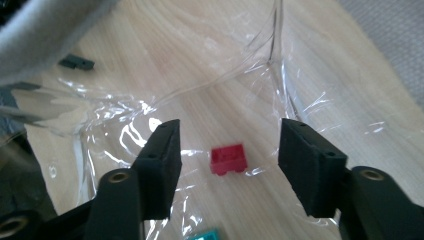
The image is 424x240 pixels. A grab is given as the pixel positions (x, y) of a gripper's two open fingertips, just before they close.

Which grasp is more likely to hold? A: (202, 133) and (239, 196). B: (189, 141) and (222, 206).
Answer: A

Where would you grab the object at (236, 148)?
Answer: [[225, 137], [231, 184]]

